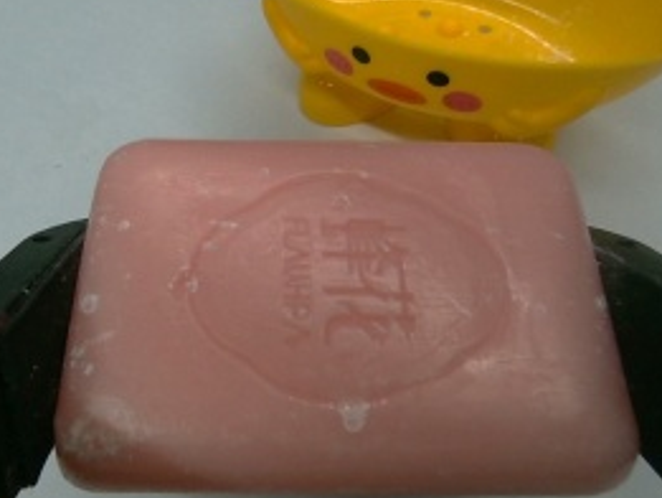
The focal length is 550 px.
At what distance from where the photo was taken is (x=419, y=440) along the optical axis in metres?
0.07

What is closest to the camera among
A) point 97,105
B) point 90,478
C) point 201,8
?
point 90,478

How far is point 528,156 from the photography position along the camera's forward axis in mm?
88

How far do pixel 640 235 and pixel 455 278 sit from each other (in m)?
0.12

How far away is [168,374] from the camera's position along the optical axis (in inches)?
2.68

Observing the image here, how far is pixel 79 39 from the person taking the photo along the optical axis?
0.22m

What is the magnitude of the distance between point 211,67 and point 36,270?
6.20 inches

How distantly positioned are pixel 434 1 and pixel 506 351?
5.93 inches

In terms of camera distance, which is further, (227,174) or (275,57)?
(275,57)

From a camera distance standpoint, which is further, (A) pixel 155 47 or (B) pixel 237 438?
(A) pixel 155 47

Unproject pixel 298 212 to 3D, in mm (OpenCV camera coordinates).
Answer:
(-5, -5, 79)

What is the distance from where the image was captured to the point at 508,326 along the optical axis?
0.245ft

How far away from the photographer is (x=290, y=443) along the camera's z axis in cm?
6.6

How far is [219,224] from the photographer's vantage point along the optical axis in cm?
7.7

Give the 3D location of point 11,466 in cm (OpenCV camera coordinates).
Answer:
(-4.0, 2.7, 6.5)

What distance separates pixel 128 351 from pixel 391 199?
4.2 centimetres

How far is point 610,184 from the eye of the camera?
181mm

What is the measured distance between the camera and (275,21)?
0.16 meters

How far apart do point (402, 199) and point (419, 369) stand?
0.96 inches

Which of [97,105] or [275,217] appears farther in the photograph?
[97,105]

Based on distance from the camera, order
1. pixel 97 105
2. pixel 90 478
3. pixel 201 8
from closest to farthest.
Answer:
1. pixel 90 478
2. pixel 97 105
3. pixel 201 8

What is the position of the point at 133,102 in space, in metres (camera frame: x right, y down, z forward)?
(-0.077, -0.056, 0.205)
